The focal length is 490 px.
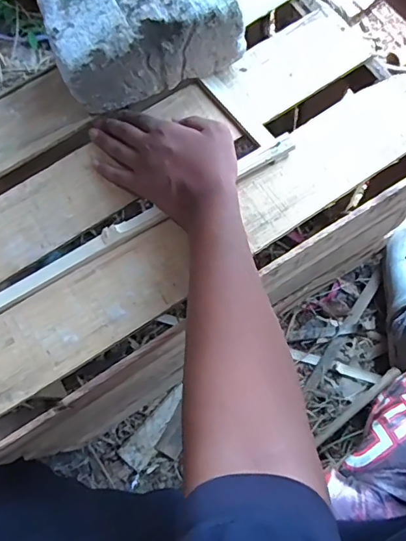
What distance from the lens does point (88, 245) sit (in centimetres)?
51.5

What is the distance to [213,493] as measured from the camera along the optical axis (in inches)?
11.33

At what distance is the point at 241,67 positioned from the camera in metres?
0.560

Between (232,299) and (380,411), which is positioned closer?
(232,299)

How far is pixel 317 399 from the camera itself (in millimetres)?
795

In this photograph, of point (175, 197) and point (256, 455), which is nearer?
point (256, 455)

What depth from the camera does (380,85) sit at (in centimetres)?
53.7

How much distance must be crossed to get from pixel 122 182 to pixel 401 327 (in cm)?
48.3

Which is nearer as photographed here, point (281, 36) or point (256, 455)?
point (256, 455)

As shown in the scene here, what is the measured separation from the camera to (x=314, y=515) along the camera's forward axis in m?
0.284

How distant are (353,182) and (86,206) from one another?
287 millimetres

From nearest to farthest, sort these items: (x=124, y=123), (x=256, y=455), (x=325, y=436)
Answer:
(x=256, y=455)
(x=124, y=123)
(x=325, y=436)

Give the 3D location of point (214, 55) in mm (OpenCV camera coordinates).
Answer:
(12, -229, 515)

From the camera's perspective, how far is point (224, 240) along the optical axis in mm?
428

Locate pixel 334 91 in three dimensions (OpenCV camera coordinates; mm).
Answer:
(171, -233, 627)

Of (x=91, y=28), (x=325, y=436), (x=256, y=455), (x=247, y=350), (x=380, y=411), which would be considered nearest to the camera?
(x=256, y=455)

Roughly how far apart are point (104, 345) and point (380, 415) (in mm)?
336

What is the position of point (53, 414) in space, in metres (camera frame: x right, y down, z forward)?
(-0.144, 0.138, 0.479)

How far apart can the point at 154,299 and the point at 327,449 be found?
45.8 centimetres

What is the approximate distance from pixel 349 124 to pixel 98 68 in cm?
27.4

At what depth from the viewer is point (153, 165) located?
1.602 feet

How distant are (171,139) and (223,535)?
0.351m

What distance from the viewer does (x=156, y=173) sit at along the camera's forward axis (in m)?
0.489
